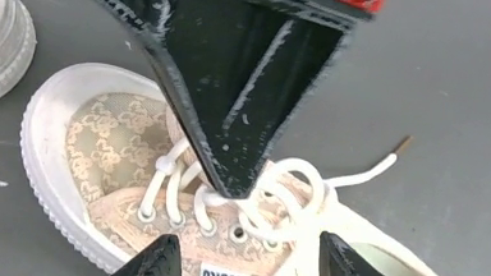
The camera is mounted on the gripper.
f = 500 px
Q1. If the camera were rotated 180 degrees about its viewing axis, would the shoe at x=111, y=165 appear to the left of the gripper?
A1. no

Q2. To set a cup down right next to the shoe, which side of the image should it go on, left or right?
A2. left

